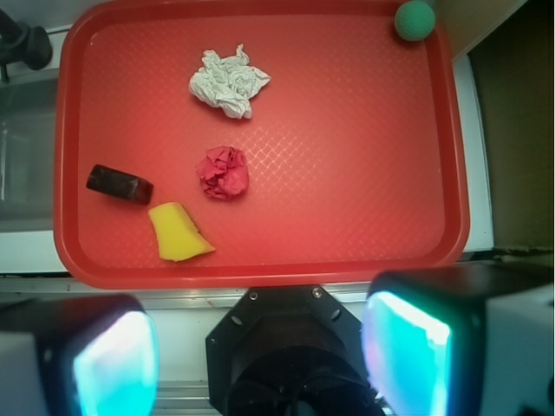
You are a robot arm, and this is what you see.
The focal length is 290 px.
Query: Give the pixel coordinates of any box. (Use "unknown" if it's out of view.)
Result: 120,183
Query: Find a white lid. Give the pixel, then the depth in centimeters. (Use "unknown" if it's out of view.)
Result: unknown
Query: At what distance from the camera does the surface at 434,79 appear (centimeters)? Digits only.
Result: 29.1
